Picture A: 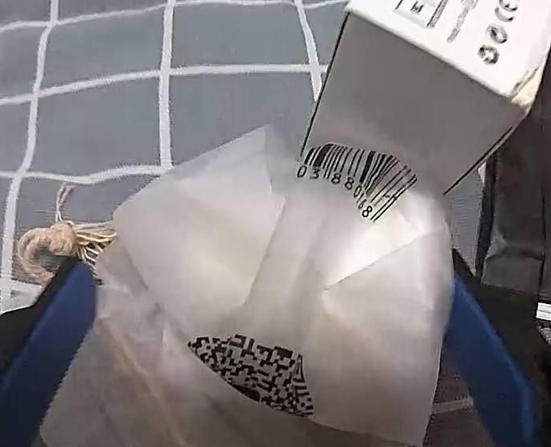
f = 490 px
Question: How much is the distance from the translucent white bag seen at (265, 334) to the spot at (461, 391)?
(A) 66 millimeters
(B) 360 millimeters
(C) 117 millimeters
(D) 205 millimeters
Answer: A

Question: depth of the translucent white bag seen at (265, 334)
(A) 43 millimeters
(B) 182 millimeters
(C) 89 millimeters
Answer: C

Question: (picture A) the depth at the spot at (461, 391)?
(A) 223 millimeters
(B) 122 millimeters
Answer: B

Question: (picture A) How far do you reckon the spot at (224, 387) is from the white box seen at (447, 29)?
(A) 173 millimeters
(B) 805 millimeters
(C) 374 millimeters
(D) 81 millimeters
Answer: D

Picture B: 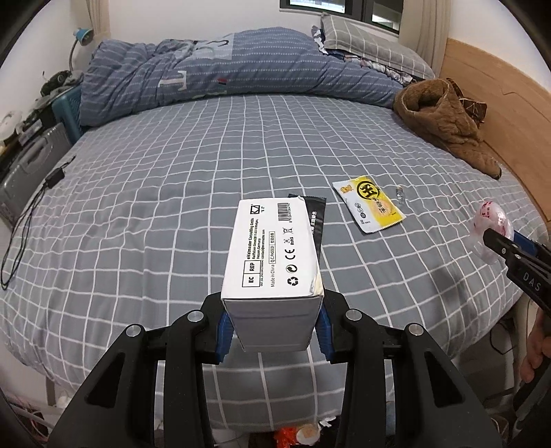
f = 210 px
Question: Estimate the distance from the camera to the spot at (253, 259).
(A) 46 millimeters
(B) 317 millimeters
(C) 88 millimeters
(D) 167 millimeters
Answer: C

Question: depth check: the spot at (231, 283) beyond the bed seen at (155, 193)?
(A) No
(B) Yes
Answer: A

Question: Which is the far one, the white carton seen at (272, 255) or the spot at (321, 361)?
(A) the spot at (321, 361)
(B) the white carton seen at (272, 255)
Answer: A

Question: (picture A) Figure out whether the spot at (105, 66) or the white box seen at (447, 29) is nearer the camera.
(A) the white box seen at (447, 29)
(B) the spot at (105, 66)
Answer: A

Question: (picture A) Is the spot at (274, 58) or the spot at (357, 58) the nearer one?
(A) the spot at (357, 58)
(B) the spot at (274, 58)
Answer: A

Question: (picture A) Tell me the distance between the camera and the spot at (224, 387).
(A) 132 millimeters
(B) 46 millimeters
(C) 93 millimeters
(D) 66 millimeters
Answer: C

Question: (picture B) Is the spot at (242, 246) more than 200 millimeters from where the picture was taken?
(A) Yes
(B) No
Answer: B

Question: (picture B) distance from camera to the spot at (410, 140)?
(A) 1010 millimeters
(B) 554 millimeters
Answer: B

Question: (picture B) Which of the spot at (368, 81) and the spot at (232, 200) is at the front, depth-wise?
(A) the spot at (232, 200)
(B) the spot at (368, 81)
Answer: A

